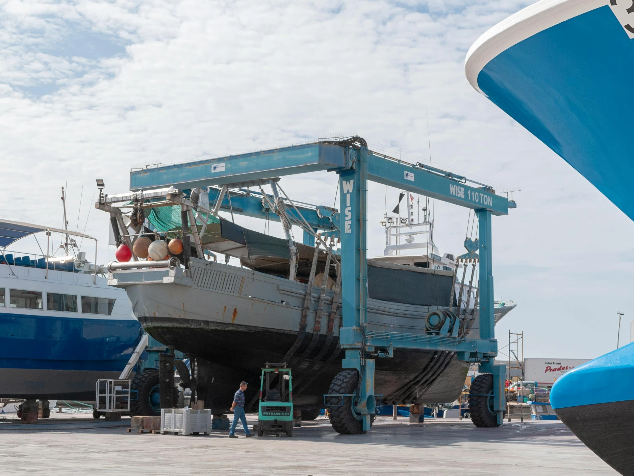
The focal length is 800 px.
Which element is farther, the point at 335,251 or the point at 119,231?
the point at 335,251

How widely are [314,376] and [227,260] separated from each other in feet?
12.6

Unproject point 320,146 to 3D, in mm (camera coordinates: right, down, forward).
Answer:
(70, -2059, 18063)

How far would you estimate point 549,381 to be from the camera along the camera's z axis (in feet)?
170

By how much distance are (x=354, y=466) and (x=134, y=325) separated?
1716 centimetres

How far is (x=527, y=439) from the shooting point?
17117mm

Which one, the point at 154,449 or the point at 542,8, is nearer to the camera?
the point at 542,8

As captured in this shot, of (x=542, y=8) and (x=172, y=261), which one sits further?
(x=172, y=261)

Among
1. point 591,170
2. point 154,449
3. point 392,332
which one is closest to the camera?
point 591,170

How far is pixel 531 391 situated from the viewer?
1953 inches

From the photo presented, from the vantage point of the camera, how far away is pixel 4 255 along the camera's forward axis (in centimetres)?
2392

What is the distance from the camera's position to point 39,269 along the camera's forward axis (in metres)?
24.0

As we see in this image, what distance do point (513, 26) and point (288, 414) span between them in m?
11.8

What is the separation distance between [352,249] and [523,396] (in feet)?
111

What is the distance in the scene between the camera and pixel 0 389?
22.5m

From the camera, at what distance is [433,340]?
821 inches

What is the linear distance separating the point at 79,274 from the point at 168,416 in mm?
9521

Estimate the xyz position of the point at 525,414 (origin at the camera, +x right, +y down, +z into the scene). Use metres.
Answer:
(10.50, 8.91, 40.19)

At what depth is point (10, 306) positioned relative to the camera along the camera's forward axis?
22.7 metres

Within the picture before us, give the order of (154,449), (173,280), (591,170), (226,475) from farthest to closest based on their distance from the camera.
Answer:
(173,280), (154,449), (226,475), (591,170)

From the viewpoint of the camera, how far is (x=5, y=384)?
22.6 meters

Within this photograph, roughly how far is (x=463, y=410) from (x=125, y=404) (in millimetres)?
13559

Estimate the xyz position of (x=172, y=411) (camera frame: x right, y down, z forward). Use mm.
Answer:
(-3066, 3691, 17175)
